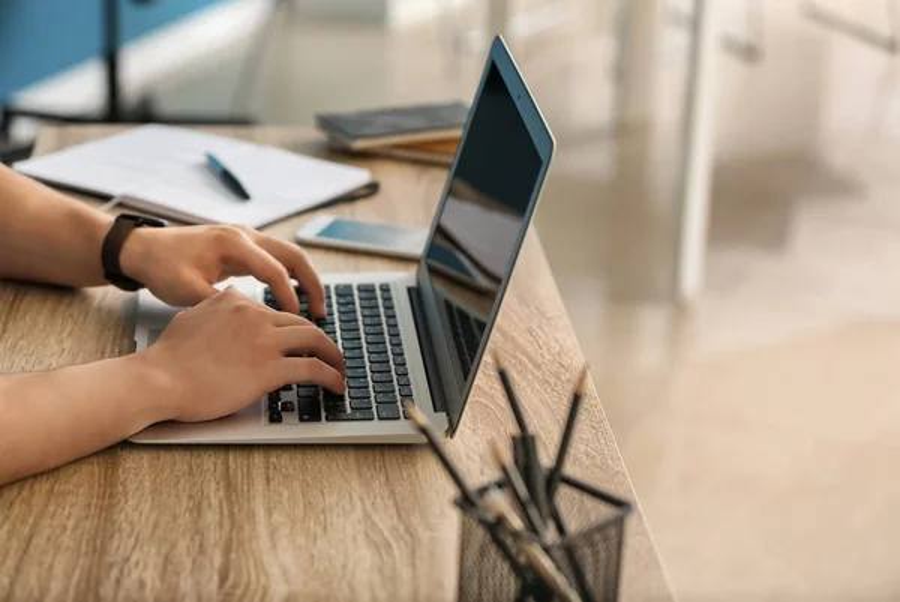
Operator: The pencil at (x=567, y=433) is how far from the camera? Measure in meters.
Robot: Close to 1.394 meters.
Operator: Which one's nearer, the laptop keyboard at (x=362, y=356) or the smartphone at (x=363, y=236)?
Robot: The laptop keyboard, by the look of it.
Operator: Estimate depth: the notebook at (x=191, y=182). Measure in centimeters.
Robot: Maybe 226.2 centimeters.
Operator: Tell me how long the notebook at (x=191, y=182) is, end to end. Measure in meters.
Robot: It's about 0.382 meters long.
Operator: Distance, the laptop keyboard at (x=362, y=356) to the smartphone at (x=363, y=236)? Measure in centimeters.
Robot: approx 32.4 centimeters
